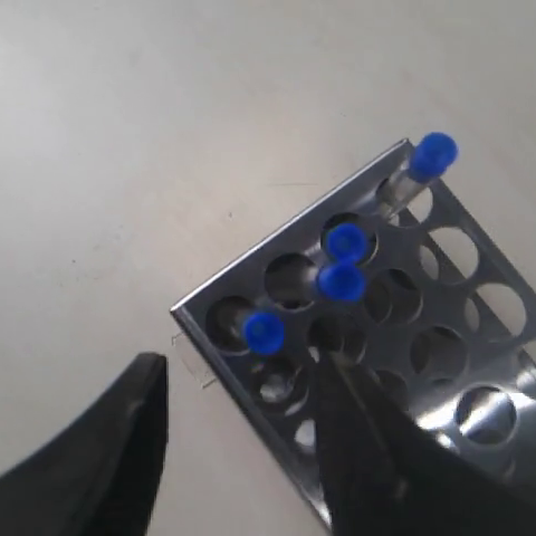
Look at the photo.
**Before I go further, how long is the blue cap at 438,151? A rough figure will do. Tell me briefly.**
Somewhere around 16mm.

